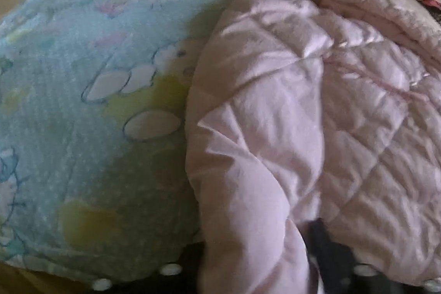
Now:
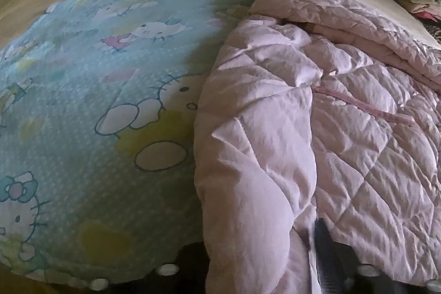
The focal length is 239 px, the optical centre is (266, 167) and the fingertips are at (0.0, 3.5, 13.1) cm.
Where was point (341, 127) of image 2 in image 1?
[354, 102]
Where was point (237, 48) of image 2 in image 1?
[240, 12]
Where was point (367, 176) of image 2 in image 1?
[381, 157]
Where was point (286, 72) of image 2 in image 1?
[294, 39]
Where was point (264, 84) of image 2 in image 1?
[266, 57]
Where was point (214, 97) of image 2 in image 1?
[211, 69]
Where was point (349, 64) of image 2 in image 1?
[361, 37]
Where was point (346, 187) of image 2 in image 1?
[356, 170]
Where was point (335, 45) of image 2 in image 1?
[344, 19]
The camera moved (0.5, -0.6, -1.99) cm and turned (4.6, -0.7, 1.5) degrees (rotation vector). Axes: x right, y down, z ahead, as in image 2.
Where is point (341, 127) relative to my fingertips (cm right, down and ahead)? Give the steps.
Same point in image 1: (354, 102)
Lens distortion: too large to triangulate
Estimated depth ~ 16.7 cm
Right of the camera ~ 5.5 cm
Down from the camera ~ -3.0 cm
From the fingertips = (right, down, depth) - fingertips = (5.5, -3.0, 16.7) - (0.0, 3.5, 13.1) = (5.5, -6.5, 3.6) cm
Between the fingers? no
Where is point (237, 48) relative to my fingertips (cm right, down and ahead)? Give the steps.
Same point in image 1: (240, 12)
Lens distortion: too large to triangulate
Estimated depth ~ 19.6 cm
Right of the camera ~ -2.7 cm
Down from the camera ~ -10.8 cm
From the fingertips = (right, down, depth) - fingertips = (-2.7, -10.8, 19.6) - (0.0, 3.5, 13.1) = (-2.7, -14.3, 6.5) cm
Between the fingers? no
